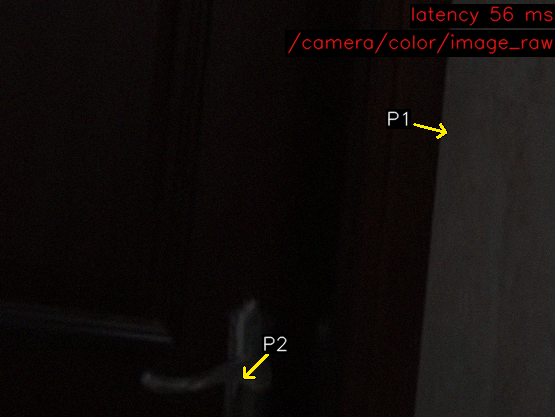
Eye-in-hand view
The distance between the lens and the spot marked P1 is 60 centimetres.
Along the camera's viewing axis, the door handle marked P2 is 61 centimetres out.
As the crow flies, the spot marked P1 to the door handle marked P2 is 24 centimetres.
